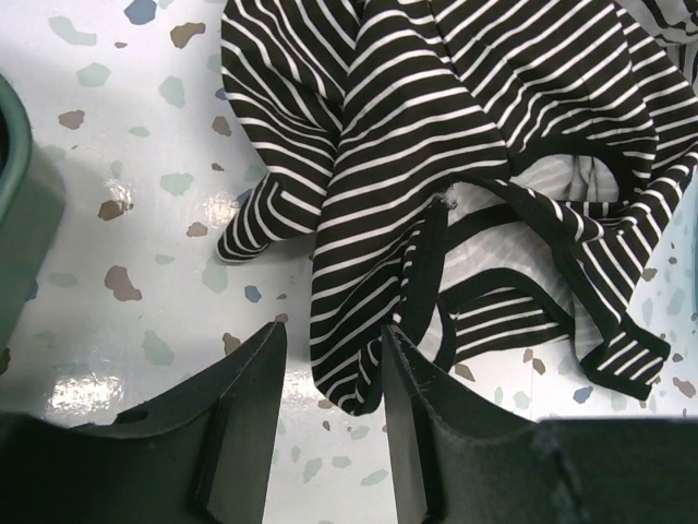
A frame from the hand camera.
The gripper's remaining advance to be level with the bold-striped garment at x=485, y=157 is 88mm.
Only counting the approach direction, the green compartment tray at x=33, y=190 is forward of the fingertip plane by 36mm.
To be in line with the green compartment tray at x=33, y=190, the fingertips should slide 103mm left.
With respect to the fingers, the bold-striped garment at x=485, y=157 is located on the right.
